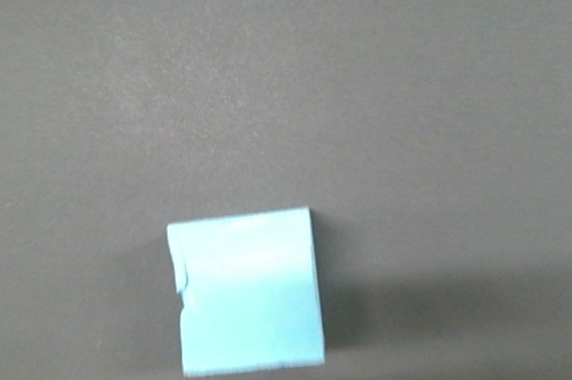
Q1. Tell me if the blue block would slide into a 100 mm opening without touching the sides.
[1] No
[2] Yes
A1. 2

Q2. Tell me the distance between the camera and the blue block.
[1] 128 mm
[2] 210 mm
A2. 2

